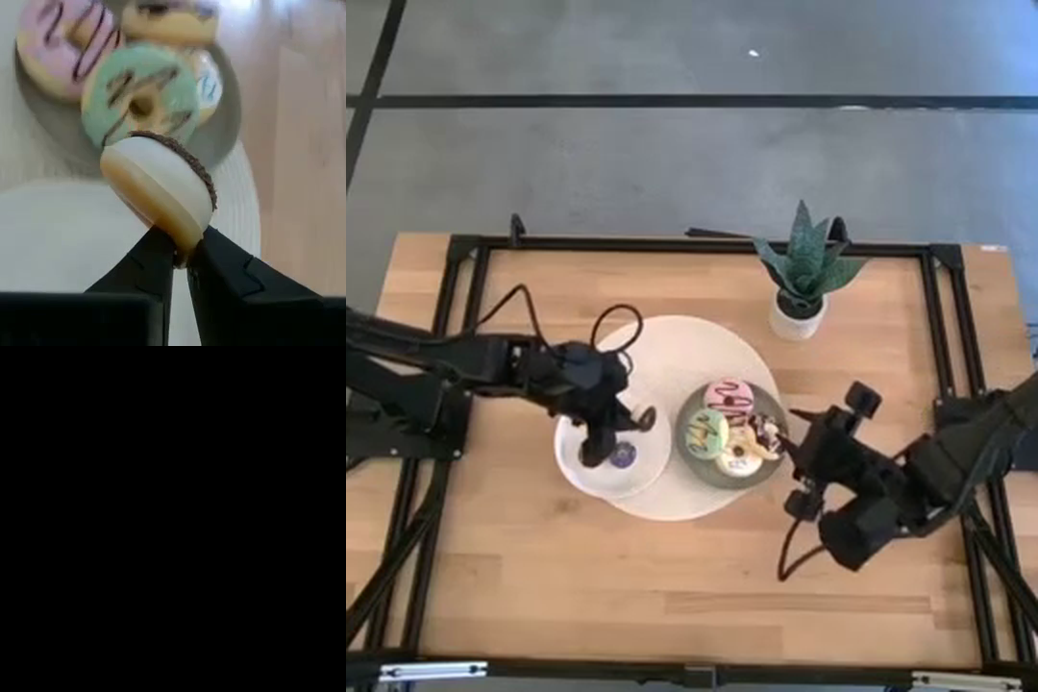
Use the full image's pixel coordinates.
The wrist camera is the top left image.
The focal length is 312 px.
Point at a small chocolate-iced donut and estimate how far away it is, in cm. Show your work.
Pixel: (158, 183)
Edges: (118, 142), (202, 232)
Span in the image = √((202 − 118)² + (232 − 142)²) = 123 px
Actual span ≈ 3.9 cm
Depth = focal length × actual span ÷ span in the image = 312 × 3.9 ÷ 123 = 9.9 cm
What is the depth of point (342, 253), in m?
0.298
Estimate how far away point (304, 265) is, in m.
0.274
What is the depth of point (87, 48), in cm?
22.8
